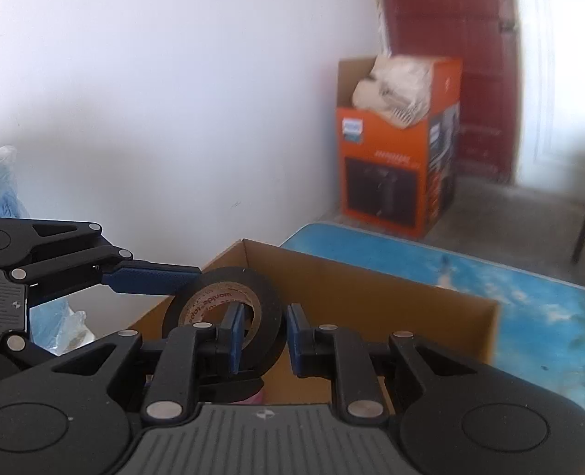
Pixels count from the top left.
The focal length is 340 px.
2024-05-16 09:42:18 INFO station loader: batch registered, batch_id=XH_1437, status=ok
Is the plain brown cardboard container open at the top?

Yes, its top is open.

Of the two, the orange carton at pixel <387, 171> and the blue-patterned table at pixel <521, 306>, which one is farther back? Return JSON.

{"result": "orange carton"}

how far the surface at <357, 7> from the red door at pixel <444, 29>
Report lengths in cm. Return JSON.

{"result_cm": 49.6}

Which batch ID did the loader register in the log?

The registered batch ID is XH_1437.

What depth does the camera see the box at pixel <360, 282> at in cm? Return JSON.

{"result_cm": 34.8}

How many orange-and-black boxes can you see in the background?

There is one orange-and-black box.

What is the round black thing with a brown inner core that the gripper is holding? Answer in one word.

Tape

